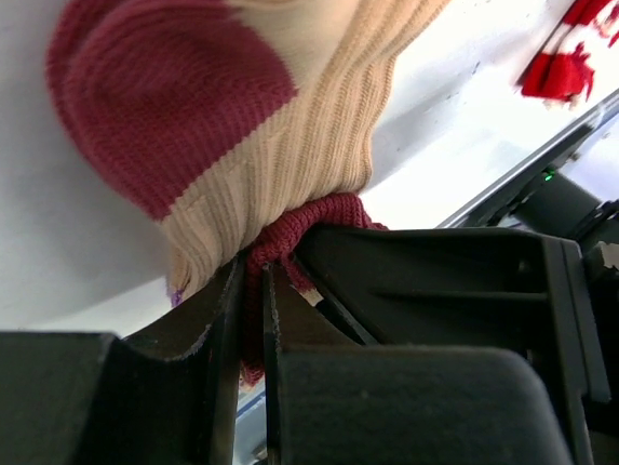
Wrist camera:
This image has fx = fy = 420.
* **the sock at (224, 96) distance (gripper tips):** 2.9 in
